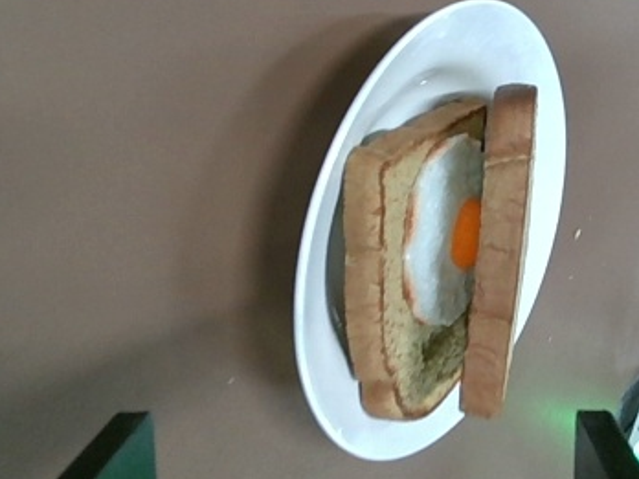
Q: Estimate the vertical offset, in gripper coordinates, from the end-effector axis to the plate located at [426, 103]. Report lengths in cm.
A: 7.2 cm up
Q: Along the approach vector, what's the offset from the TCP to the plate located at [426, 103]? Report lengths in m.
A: about 0.186 m
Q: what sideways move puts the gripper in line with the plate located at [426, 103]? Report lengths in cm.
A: 1.7 cm right
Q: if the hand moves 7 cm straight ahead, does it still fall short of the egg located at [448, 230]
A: yes
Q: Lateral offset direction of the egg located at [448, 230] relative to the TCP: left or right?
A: right
